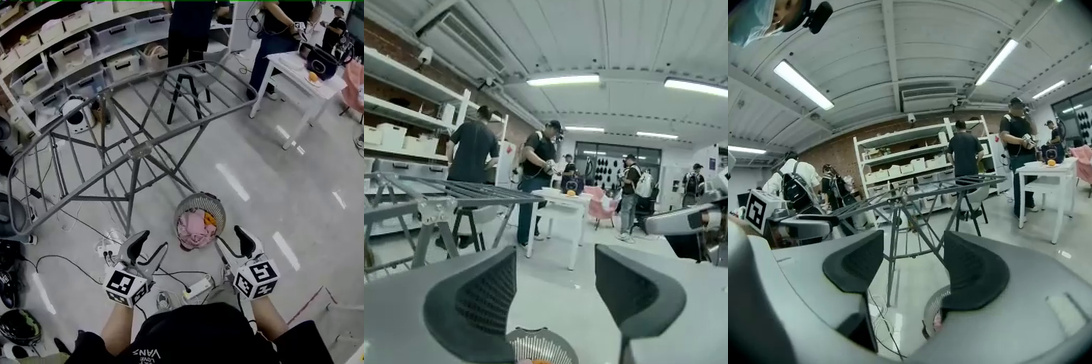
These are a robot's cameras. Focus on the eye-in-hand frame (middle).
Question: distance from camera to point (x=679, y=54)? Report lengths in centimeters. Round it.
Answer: 129 centimeters

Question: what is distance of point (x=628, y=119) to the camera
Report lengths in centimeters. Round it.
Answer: 388 centimeters

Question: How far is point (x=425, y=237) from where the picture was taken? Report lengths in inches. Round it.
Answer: 11 inches

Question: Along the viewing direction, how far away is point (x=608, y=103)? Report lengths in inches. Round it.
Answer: 128 inches

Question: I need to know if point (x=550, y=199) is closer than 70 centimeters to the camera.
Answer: nope

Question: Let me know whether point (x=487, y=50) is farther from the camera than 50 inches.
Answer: yep

